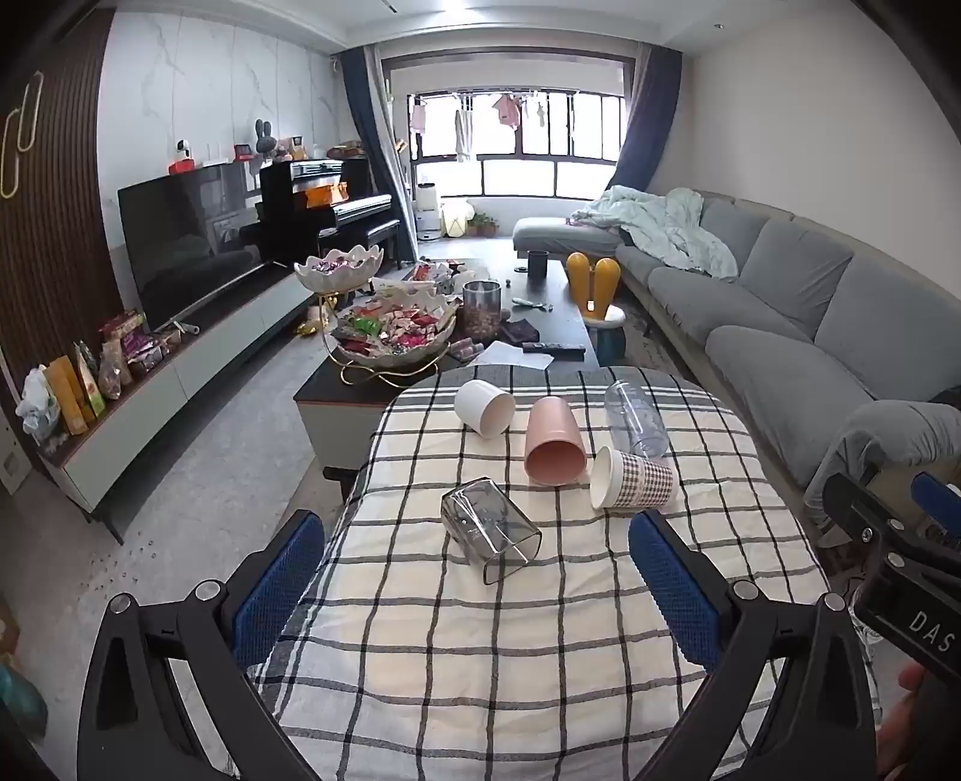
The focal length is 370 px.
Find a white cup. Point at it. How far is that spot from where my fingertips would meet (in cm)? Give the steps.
Where the fingertips would meet: pixel (475, 504), depth ≈ 13.1 cm
White cup: pixel (484, 408), depth ≈ 47.4 cm
Ahead = object depth - fingertip depth = 47.4 - 13.1 = 34.3 cm
Right of the fingertips ≈ 1.1 cm
Down from the fingertips ≈ -3.5 cm
Straight-line distance = √(ahead² + right² + down²) = √(34.3² + 1.1² + (-3.5)²) = 34.5 cm
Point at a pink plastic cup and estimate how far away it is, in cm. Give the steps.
Position in the image: (554, 442)
Edge pixels: (525, 441), (582, 441)
Size in pixels = 582 - 525 = 57 px
Real size ≈ 6.6 cm
Depth = focal length · real size / size in pixels = 370 · 6.6 / 57 = 42.8 cm
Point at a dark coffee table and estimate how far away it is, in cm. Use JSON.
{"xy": [571, 312], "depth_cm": 114.5}
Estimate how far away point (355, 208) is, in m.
2.26
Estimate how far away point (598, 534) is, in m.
0.38
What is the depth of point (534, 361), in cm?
85.6
